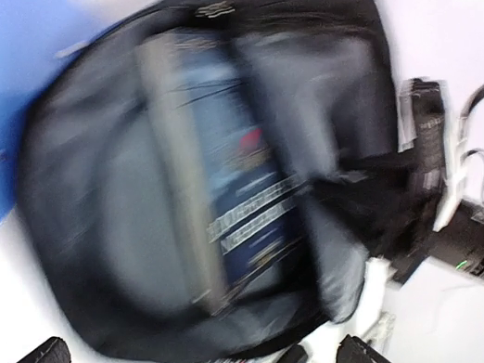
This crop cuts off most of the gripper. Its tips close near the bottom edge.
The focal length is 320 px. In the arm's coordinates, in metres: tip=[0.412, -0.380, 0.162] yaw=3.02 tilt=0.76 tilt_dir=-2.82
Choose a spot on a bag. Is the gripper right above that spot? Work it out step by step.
Bag: at (117, 211)
Spot straight below the gripper: (79, 256)
Gap right in the image ≈ 0.028 m
Gap up in the image ≈ 0.027 m
Image right, in the arm's axes = (cos(yaw), sin(yaw)) = (cos(3.02), sin(3.02)) = (-0.993, 0.121)
Image up, in the arm's axes = (-sin(yaw), cos(yaw)) = (-0.121, -0.993)
Move = gap right · image right + gap up · image up = 0.028 · (-0.993, 0.121) + 0.027 · (-0.121, -0.993) = (-0.031, -0.023) m
New position = tip + move = (0.412, -0.380) + (-0.031, -0.023) = (0.381, -0.403) m
Distance to move = √((-0.031)² + (-0.023)²) = 0.039 m
Lined up (within 0.02 m)? 0.039 ≥ 0.02, so no
